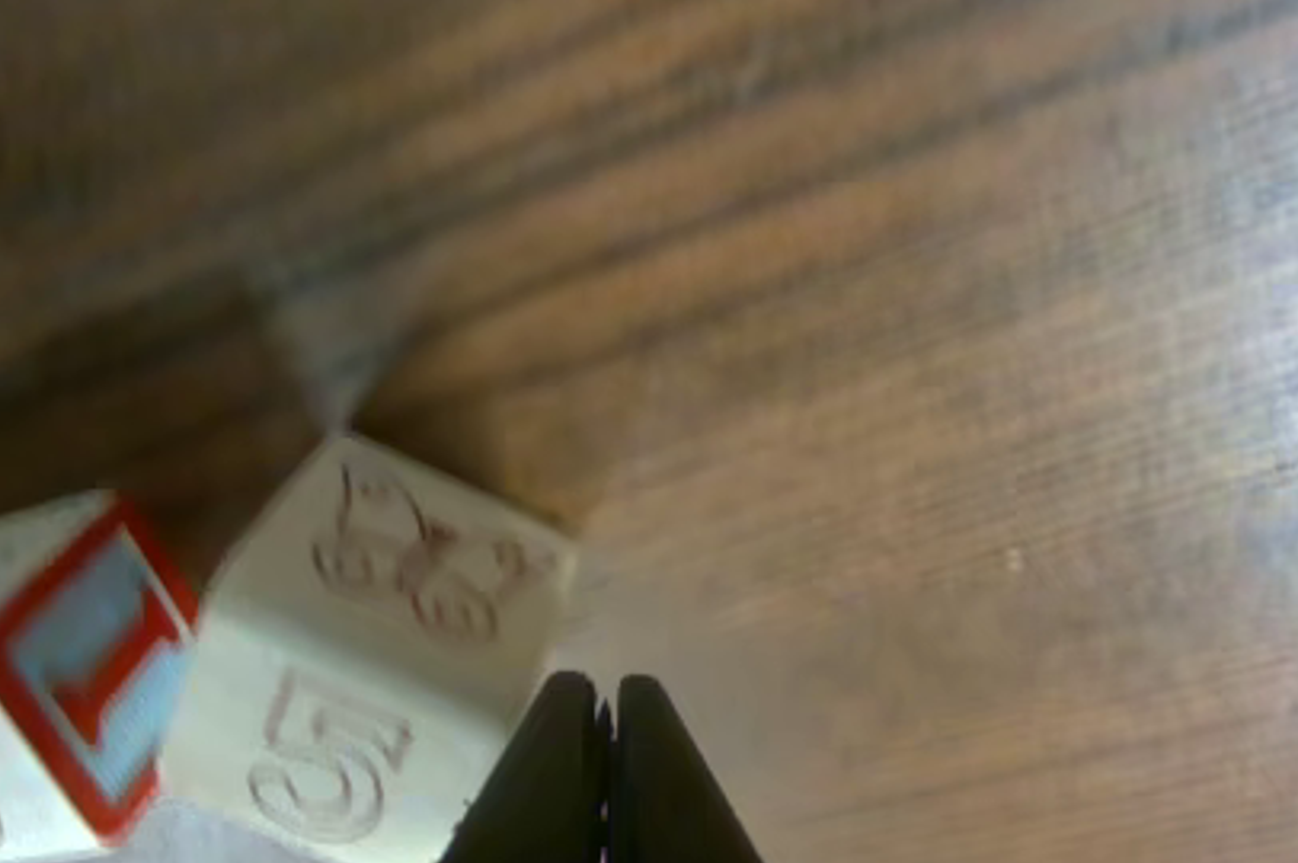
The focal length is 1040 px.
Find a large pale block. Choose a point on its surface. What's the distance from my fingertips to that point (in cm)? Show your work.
Where the fingertips would meet: at (596, 725), depth ≈ 9.5 cm
Large pale block: at (385, 605), depth ≈ 9.9 cm
Forward = object depth − fingertip depth = 9.9 − 9.5 = 0.4 cm
Right of the fingertips ≈ -2.0 cm
Down from the fingertips ≈ -1.0 cm
Distance = √(forward² + right² + down²) = √(0.4² + (-2.0)² + (-1.0)²) = 2.3 cm
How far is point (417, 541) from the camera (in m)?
0.11
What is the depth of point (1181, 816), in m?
0.12
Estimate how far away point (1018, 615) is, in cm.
11.3
